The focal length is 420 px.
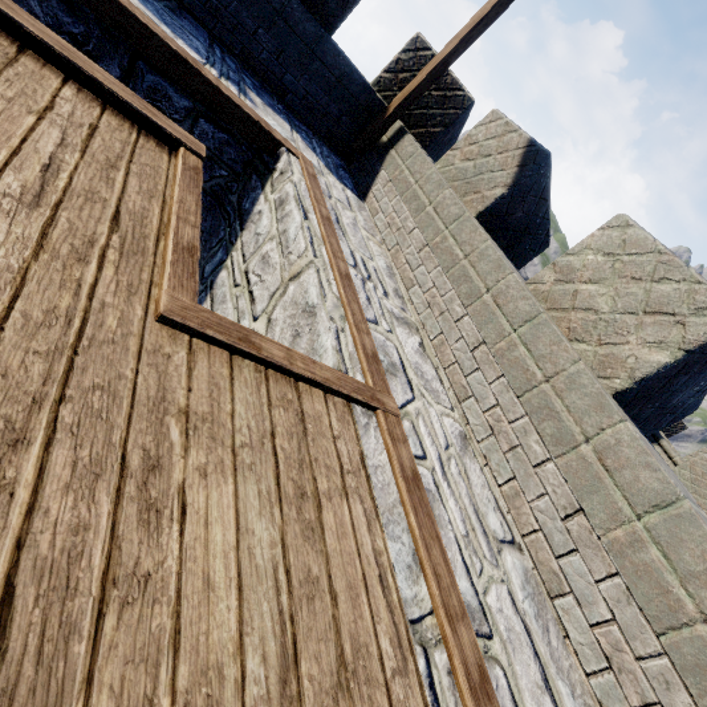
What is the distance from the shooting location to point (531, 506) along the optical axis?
2.95 m

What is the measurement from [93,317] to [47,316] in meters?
0.14

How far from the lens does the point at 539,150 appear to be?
4.36 m

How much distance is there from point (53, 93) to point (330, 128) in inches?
186

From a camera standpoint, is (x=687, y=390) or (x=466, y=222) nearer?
(x=687, y=390)

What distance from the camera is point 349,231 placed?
14.5 ft

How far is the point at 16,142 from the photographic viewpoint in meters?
1.68

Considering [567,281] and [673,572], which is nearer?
[673,572]

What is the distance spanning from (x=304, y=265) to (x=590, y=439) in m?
2.39

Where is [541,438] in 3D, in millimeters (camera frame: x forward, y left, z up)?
(3057, -1370, -610)

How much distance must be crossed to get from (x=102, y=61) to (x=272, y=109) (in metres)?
1.85

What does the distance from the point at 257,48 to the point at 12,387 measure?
5.70 meters

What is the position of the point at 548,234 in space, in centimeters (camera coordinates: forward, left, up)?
(508, -241, 148)

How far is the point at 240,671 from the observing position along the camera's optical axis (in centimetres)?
116

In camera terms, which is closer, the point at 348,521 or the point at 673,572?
the point at 348,521

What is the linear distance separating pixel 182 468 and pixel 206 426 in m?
0.19

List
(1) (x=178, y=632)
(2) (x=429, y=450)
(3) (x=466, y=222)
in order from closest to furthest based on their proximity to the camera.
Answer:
1. (1) (x=178, y=632)
2. (2) (x=429, y=450)
3. (3) (x=466, y=222)

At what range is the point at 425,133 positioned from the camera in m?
6.35

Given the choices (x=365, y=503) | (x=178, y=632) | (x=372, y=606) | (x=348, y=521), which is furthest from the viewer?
(x=365, y=503)

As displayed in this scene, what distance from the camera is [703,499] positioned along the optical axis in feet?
30.8

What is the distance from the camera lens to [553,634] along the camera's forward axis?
251 centimetres

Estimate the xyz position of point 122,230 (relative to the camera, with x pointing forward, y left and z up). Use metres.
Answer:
(1.83, 0.98, 0.53)

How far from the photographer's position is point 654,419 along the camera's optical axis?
359cm
